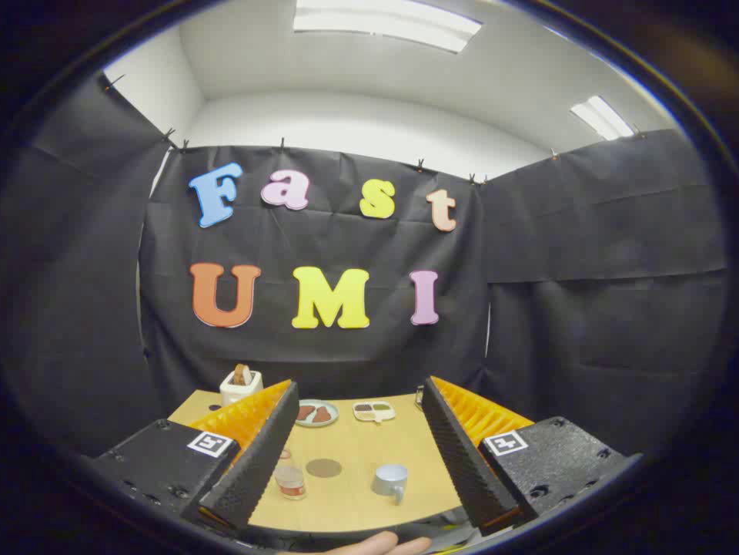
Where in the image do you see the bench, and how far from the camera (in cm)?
(352, 447), 56.8 cm

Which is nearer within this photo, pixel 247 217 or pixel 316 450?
pixel 316 450

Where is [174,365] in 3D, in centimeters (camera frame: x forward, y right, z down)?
(80.3, -86.5, 44.0)

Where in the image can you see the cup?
[391, 480]

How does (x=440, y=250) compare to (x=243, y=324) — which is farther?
(x=440, y=250)

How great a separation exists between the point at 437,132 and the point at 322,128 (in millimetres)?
828

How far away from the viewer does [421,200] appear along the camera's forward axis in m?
1.311

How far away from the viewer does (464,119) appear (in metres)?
1.620

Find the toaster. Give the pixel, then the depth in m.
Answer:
(237,391), 0.650 m

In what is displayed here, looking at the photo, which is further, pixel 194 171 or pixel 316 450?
pixel 194 171

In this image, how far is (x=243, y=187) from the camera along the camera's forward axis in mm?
1017

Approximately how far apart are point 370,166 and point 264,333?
1089mm

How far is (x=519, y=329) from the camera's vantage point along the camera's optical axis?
1.105 metres

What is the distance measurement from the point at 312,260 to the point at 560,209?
1.230 meters

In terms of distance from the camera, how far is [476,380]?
127.4cm

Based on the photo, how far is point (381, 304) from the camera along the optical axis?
3.778ft

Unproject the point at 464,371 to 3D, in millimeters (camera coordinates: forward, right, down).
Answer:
(1252, 539, 599)

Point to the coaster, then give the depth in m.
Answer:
(323,466), 0.459 m

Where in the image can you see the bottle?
(290, 480)

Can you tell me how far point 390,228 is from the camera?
48.40 inches

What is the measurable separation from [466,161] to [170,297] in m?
1.976

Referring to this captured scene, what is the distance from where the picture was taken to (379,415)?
2.539 ft
